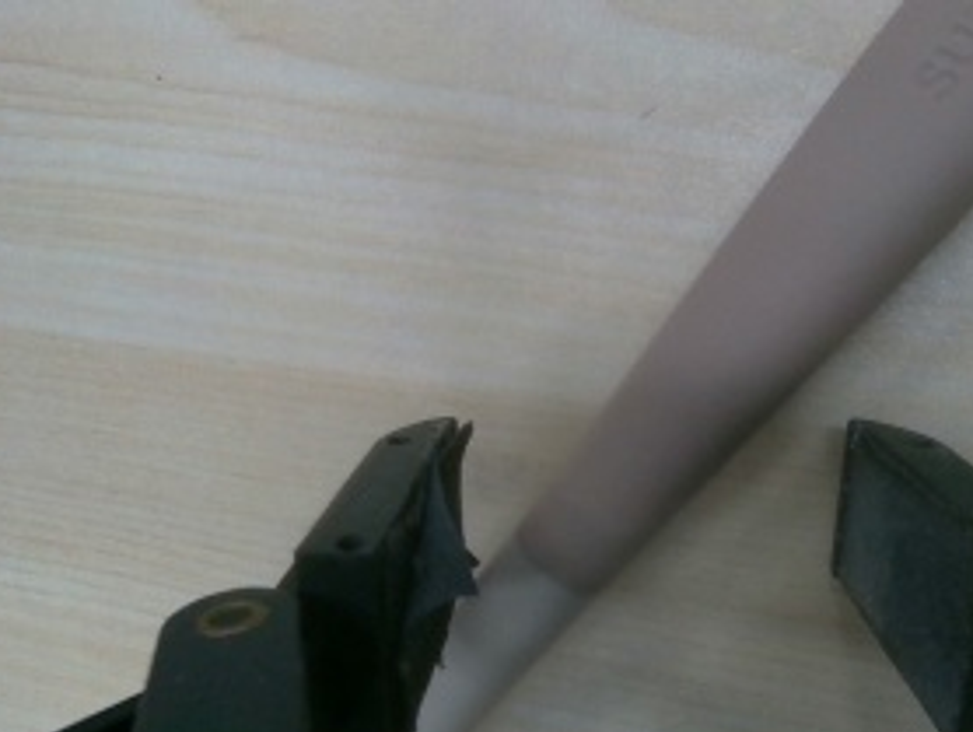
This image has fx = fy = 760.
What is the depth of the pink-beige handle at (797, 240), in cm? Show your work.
True size ~ 2.1 cm
Edges: (755, 201), (870, 308)
Apparent size = sqrt((870 - 755)**2 + (308 - 201)**2) = 157 px
Depth = focal length * true size / apparent size = 760 * 2.1 / 157 = 10.2 cm
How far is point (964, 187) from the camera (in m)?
0.098
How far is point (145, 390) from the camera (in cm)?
13.9
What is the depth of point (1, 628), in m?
0.151
